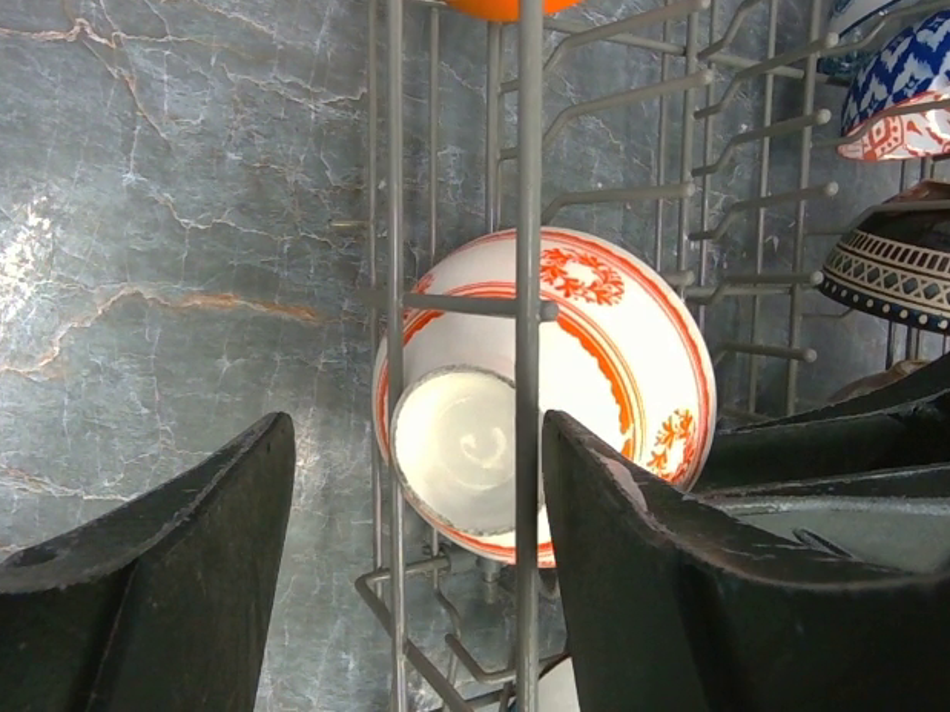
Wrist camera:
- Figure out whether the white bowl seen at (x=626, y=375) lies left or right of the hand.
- right
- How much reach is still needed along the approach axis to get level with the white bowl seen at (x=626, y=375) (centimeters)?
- 2.4 cm
